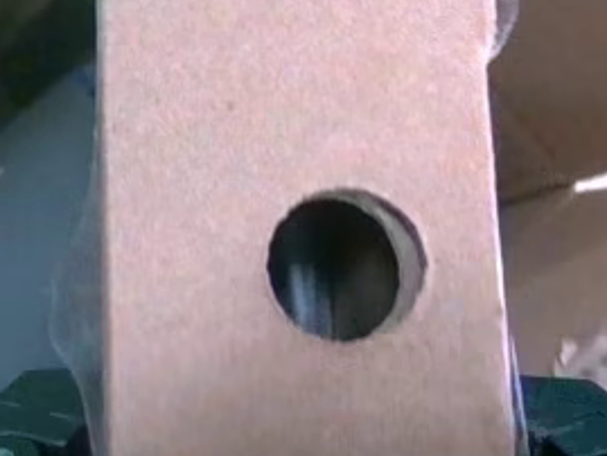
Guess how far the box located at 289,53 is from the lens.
12 cm

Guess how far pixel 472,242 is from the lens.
12 cm

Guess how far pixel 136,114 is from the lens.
12 cm

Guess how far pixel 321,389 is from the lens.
12 cm

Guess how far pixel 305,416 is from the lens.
11 cm

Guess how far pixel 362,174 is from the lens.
12 cm

